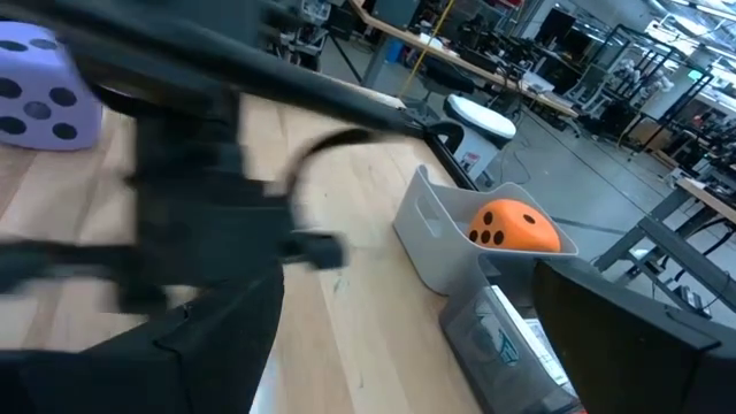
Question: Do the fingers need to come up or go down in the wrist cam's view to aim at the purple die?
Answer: up

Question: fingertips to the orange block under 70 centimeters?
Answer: yep

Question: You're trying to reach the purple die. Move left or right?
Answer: left

